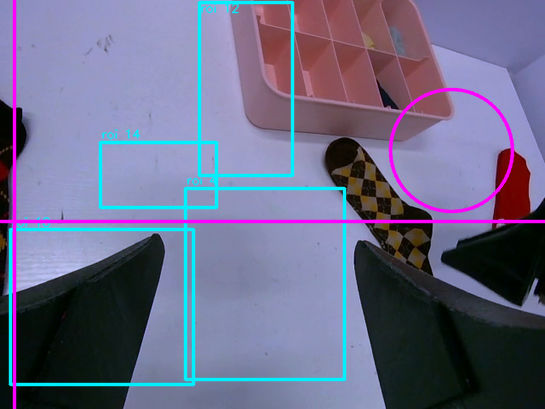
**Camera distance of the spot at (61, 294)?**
Estimated at 0.082 m.

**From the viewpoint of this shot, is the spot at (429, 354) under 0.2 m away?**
Yes.

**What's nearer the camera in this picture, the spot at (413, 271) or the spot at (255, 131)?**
The spot at (413, 271) is nearer.

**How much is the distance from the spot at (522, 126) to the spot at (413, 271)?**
My estimate is 0.821 m.

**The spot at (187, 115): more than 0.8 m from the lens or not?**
No.

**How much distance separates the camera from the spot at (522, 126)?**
I'd estimate 0.722 m.

